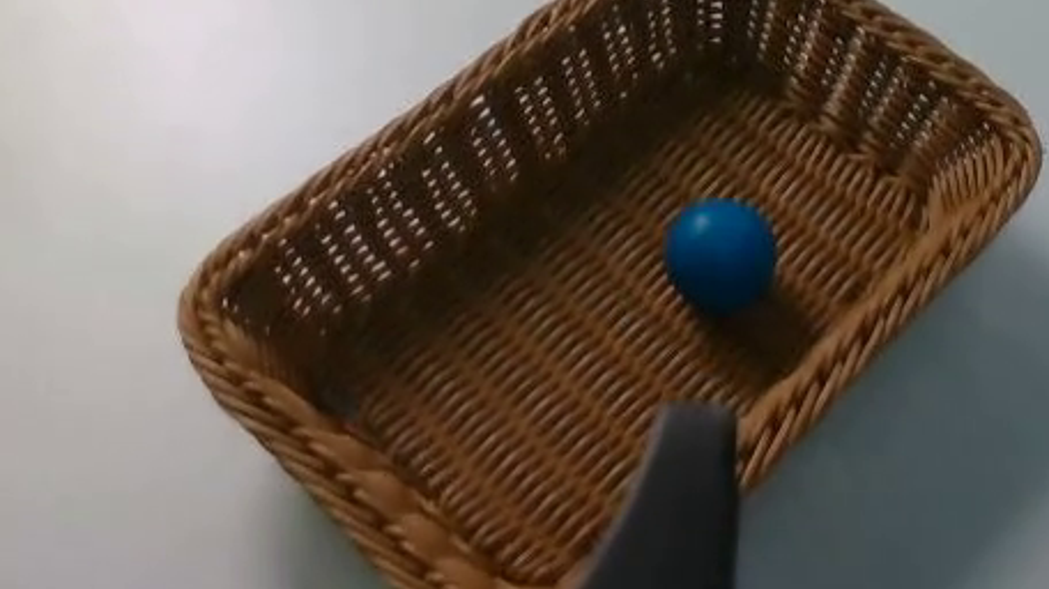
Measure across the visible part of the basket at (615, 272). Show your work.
Real size: about 29.8 cm
Edge pixels: (313, 493), (933, 36)
Apparent size = sqrt((933 - 313)^2 + (493 - 36)^2) = 770 px
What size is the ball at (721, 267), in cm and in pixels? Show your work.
Real size: about 4.5 cm
Edge pixels: (721, 199), (721, 316)
Apparent size = 316 - 199 = 117 px
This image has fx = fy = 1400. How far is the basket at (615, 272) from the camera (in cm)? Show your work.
Distance = focal length * real size / apparent size = 1400 * 29.8 / 770 = 54.2 cm
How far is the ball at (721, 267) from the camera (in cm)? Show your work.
Distance = focal length * real size / apparent size = 1400 * 4.5 / 117 = 53.8 cm
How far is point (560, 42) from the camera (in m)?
0.575
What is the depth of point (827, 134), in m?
0.614
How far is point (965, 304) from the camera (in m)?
0.581
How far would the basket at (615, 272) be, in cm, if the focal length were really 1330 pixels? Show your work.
Distance = focal length * real size / apparent size = 1330 * 29.8 / 770 = 51.5 cm
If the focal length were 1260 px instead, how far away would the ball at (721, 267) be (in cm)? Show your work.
Distance = focal length * real size / apparent size = 1260 * 4.5 / 117 = 48.5 cm
